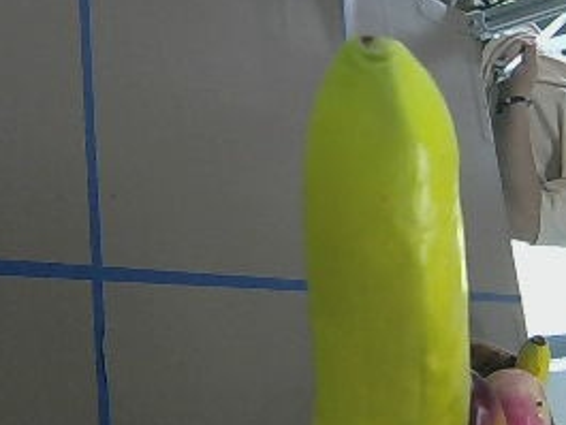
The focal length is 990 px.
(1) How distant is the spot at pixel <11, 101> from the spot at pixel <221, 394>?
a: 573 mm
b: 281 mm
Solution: b
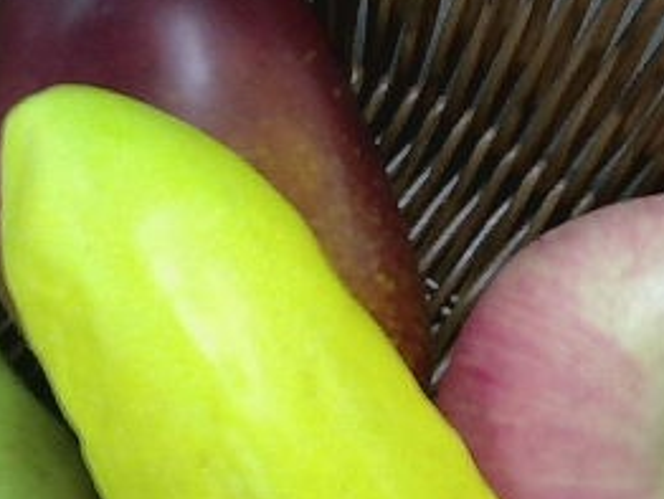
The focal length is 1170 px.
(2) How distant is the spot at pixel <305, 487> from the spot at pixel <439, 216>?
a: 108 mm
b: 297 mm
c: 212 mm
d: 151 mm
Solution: a
